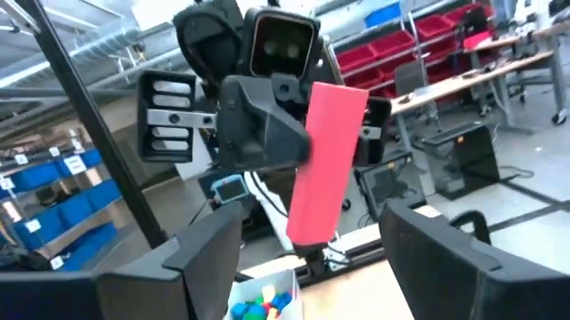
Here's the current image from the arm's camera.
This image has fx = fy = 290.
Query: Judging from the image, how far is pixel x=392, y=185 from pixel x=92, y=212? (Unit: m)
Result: 3.58 metres
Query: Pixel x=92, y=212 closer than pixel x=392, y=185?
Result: no
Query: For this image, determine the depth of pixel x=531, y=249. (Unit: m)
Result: 1.71 metres
